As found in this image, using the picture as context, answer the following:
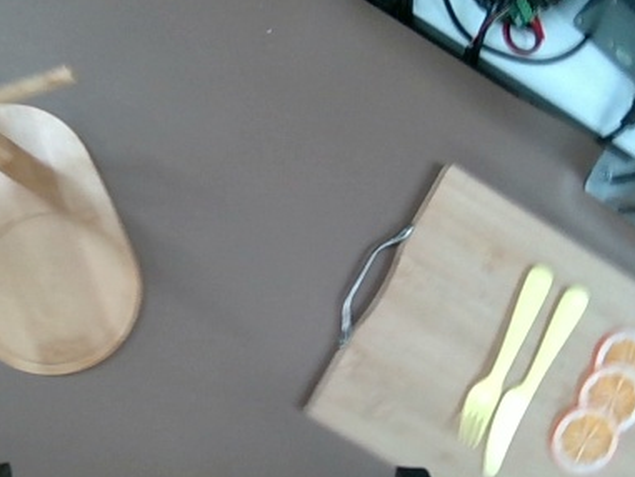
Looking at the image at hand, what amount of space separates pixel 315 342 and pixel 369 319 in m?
0.05

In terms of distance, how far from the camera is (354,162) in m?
0.55

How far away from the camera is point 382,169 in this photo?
55.6 centimetres

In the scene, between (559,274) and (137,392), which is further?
(559,274)

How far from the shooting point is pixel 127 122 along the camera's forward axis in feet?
1.68

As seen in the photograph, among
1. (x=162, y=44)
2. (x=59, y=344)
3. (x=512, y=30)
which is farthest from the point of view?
(x=512, y=30)

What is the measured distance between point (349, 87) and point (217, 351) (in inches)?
9.66

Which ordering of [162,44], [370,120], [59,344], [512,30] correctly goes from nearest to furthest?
[59,344] → [162,44] → [370,120] → [512,30]

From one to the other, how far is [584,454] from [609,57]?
349 millimetres

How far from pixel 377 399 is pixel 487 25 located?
1.082 feet

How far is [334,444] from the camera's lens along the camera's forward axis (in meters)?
0.54

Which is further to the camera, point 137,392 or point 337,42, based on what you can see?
point 337,42

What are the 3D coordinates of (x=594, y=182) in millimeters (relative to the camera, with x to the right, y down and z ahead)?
(237, -48, 591)

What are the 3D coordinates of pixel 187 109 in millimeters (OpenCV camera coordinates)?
(-107, -106, 523)

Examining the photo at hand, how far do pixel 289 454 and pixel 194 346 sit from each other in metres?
0.12

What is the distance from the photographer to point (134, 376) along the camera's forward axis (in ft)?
1.66

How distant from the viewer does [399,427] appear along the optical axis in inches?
21.11

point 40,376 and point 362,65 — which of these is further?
point 362,65

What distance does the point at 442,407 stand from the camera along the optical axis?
1.786 feet

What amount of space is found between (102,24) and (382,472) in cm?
43.8

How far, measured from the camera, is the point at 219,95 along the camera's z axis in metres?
0.53

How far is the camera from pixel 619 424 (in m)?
0.57

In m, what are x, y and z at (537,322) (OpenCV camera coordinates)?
(0.182, 0.071, 0.561)
